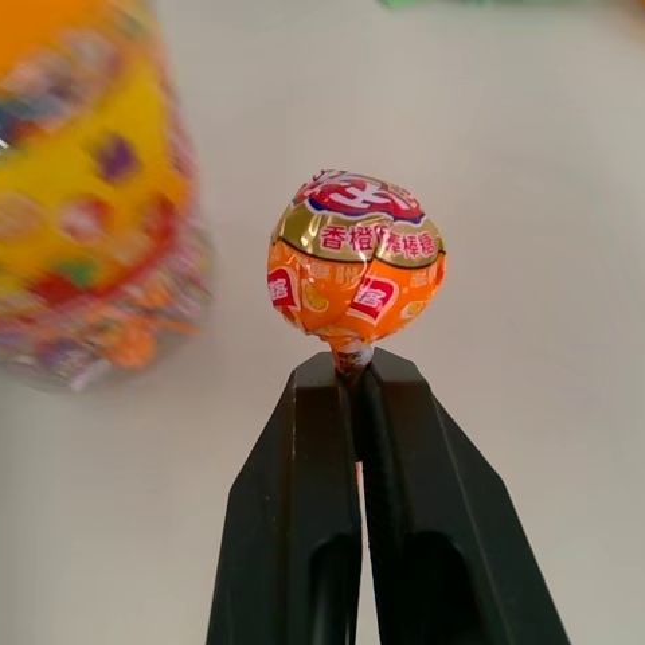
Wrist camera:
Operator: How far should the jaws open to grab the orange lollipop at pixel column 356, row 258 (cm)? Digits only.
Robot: 2.8
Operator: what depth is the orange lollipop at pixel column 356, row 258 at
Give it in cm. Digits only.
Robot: 7.9
